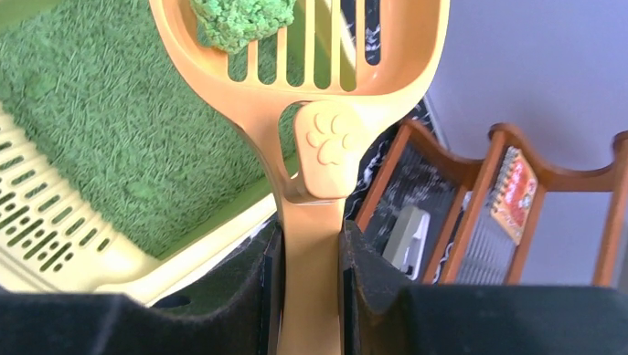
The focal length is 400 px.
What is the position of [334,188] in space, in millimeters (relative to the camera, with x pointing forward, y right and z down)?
(112, 6, 3)

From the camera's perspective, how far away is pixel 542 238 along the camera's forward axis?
0.65 metres

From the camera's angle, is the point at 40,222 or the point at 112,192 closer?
the point at 40,222

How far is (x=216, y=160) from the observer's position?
1.423 ft

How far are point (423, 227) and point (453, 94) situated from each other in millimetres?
228

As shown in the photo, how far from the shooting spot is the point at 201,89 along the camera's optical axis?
0.385 ft

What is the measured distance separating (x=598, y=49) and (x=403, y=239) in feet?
1.13

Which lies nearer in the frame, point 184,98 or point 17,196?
point 17,196

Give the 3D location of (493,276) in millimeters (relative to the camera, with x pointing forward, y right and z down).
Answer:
(494, 230, 128)

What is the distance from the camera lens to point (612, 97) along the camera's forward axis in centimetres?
47.9

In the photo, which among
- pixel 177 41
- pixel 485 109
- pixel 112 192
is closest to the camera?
pixel 177 41

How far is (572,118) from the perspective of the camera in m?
0.53

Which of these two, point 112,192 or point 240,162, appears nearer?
point 112,192

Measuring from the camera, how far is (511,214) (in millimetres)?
500

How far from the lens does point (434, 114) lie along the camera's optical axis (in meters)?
0.67

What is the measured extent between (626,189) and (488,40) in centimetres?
27.4

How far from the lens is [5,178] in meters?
0.28

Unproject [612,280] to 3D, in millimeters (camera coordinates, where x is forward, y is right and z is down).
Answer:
(368, 290, 101)

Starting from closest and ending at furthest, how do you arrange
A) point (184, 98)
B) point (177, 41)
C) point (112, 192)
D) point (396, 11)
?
point (177, 41) < point (396, 11) < point (112, 192) < point (184, 98)

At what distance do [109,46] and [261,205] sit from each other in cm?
21.1

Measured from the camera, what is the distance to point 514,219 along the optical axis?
1.652 ft

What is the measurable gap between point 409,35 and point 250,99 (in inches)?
2.81

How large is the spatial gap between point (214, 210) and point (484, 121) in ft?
1.47
